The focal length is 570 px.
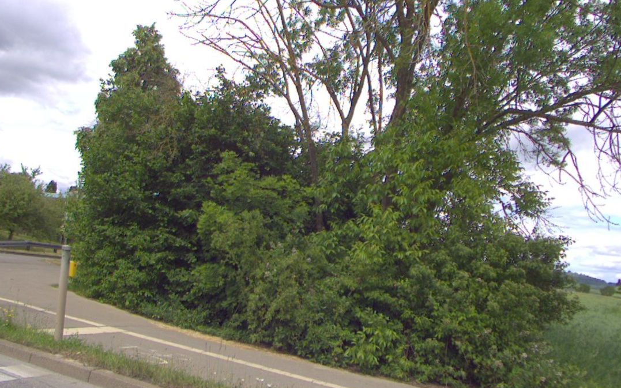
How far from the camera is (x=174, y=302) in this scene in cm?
1272

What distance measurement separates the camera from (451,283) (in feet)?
34.2

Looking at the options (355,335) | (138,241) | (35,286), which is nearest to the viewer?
(355,335)

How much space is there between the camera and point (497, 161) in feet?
41.4

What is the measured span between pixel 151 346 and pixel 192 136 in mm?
6913

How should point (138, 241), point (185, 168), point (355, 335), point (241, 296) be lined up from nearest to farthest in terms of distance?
1. point (355, 335)
2. point (241, 296)
3. point (138, 241)
4. point (185, 168)

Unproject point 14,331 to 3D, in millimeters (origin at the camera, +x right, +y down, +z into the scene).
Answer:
(-4221, 1863, 7706)

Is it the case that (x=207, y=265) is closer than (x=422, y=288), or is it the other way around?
(x=422, y=288)

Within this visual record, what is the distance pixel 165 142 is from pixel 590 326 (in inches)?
782

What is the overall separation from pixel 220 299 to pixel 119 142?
198 inches

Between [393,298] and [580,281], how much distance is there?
3.50m

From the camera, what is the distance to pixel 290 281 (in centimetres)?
1049

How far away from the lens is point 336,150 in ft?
39.3

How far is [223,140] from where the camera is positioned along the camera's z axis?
44.4 feet

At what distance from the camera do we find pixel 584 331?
919 inches

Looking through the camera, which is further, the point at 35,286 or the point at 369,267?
the point at 35,286

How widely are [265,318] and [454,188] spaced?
4920 mm

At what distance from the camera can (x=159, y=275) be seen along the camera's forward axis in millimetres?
12781

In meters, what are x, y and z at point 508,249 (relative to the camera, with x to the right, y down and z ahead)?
(3.54, 0.97, 10.42)

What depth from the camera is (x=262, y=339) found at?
34.1ft

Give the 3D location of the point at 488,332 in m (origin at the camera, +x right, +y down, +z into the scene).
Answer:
(3.04, 2.29, 9.74)

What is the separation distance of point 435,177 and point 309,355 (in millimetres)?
4148

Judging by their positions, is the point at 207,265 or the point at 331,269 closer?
the point at 331,269
